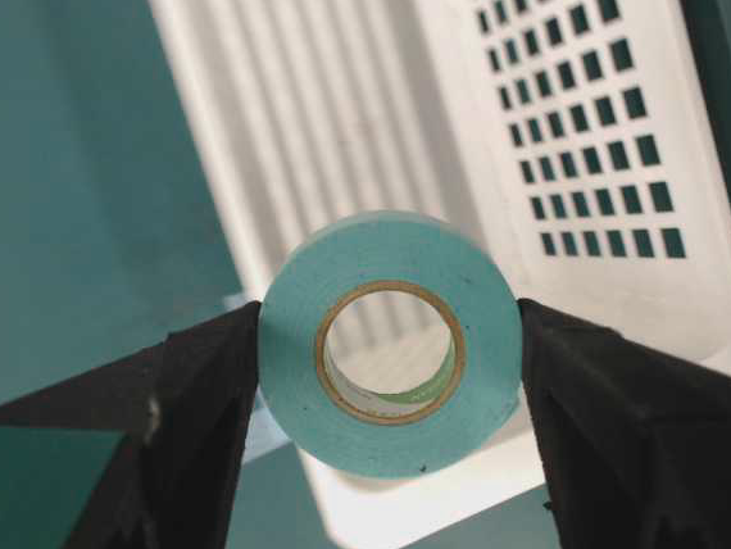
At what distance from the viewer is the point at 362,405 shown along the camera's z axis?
0.541 feet

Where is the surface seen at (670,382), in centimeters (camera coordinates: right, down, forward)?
(3.8, 1.4, 10.5)

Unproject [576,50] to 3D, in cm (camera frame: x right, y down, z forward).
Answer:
(7.2, -7.6, 28.4)

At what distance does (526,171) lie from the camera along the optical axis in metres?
0.347

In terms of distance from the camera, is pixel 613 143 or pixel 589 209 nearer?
pixel 613 143

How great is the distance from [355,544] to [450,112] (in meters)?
0.196

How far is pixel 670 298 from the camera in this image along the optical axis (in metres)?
0.283

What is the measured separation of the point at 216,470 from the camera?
0.417 ft

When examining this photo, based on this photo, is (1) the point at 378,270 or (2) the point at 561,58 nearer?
(1) the point at 378,270

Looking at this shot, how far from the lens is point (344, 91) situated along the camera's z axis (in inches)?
13.46

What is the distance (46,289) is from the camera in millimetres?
322

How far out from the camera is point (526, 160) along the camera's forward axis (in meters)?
0.344

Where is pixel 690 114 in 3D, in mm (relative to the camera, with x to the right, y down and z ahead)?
(96, -47, 247)

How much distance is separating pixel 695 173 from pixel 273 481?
203 millimetres

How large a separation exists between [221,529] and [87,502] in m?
0.053

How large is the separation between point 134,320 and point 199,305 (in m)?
0.026

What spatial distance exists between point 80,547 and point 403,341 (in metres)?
0.277

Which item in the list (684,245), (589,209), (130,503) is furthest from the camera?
(589,209)

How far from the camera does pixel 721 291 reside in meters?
0.260

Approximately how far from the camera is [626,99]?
0.889 ft

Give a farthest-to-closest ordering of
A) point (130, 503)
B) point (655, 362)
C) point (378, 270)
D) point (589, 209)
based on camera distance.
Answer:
point (589, 209) > point (378, 270) > point (655, 362) > point (130, 503)

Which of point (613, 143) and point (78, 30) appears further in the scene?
point (78, 30)

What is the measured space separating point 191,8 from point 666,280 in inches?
8.04
